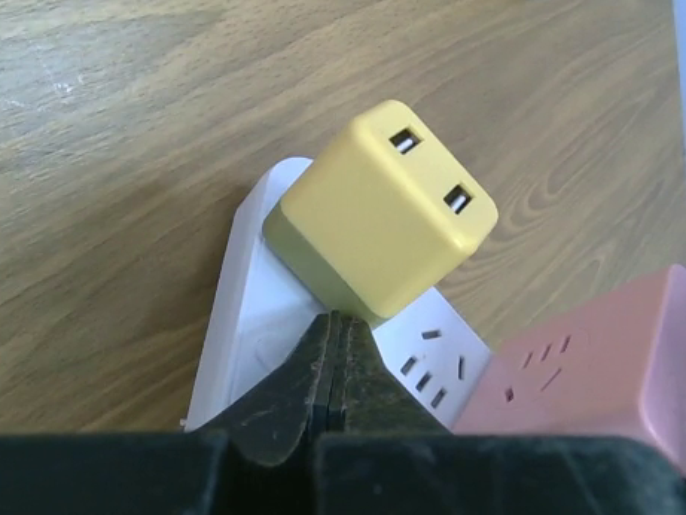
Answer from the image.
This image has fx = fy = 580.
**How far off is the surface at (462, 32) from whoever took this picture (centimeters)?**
about 27.1 centimeters

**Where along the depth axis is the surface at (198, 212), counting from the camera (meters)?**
about 0.184 meters

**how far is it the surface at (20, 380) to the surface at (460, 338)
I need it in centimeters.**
about 12.1 centimeters

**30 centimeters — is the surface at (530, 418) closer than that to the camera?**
yes

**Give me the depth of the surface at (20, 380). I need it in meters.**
about 0.151 meters

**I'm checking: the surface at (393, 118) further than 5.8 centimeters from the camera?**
yes

